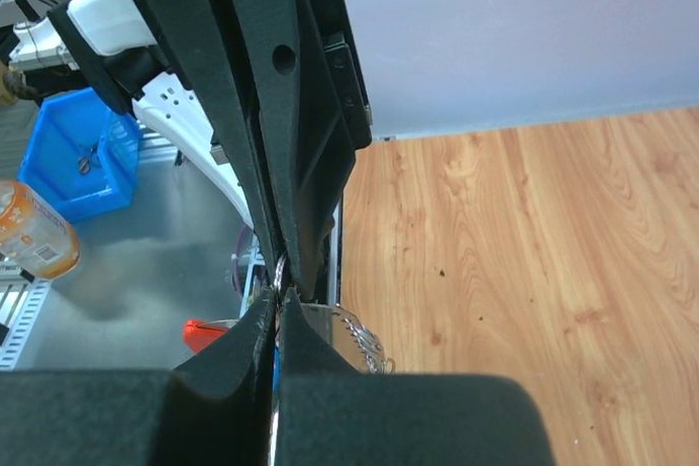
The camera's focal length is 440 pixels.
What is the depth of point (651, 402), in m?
0.423
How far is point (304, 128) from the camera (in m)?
0.164
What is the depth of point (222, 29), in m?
0.145
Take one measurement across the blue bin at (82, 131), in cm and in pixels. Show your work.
Real span ≈ 18.6 cm
Edges: (31, 139), (135, 173)
Span in the image = √((135 - 31)² + (173 - 139)²) = 109 px
